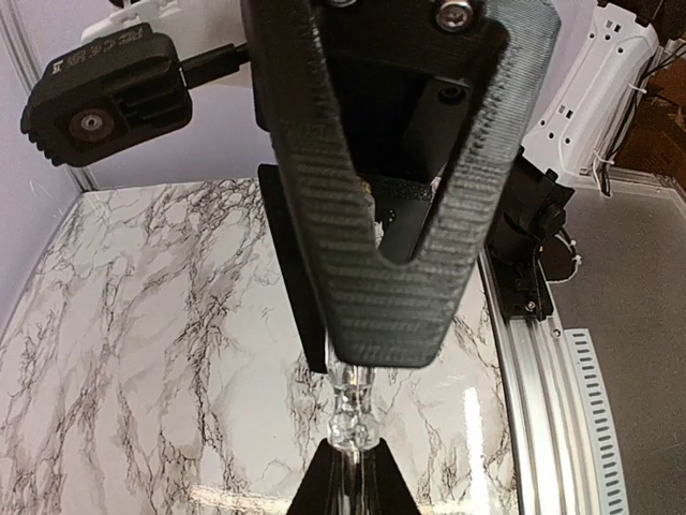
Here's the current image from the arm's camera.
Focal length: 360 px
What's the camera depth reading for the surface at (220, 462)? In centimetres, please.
30.3
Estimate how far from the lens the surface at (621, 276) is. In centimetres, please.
42.6
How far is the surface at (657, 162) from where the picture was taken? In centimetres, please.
130.1
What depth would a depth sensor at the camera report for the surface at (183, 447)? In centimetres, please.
31.0
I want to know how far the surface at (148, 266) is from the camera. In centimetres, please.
45.8
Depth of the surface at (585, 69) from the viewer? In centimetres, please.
26.4
